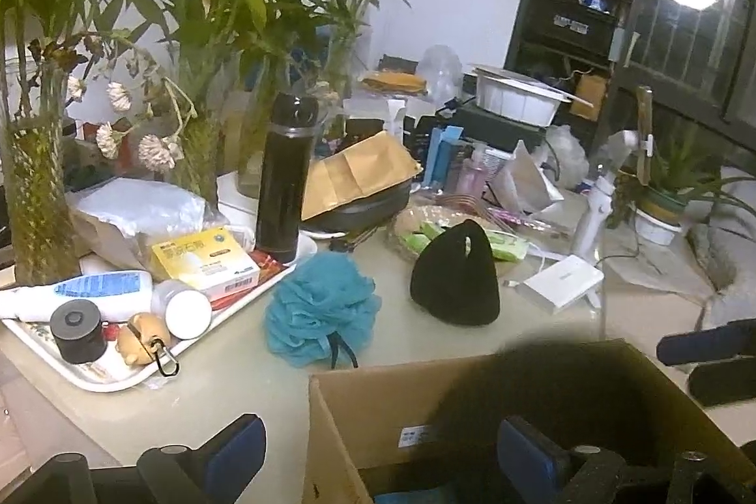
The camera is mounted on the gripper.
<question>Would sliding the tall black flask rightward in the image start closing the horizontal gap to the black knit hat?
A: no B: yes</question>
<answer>B</answer>
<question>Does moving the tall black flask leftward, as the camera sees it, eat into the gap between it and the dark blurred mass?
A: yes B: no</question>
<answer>B</answer>
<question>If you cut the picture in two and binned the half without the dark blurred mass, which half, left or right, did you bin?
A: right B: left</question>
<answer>B</answer>
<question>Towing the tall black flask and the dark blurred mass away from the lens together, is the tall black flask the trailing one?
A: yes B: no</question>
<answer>B</answer>
